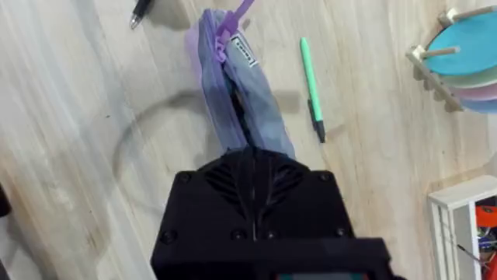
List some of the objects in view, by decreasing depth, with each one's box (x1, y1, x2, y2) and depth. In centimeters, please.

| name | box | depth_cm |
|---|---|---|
| white storage box | [428, 176, 497, 280] | 44.9 |
| green marker pen | [301, 37, 325, 143] | 38.9 |
| green plate | [440, 67, 497, 89] | 35.7 |
| blue plate | [426, 12, 497, 75] | 35.1 |
| pink plate | [450, 83, 497, 100] | 34.8 |
| gray pencil case | [187, 0, 295, 158] | 29.3 |

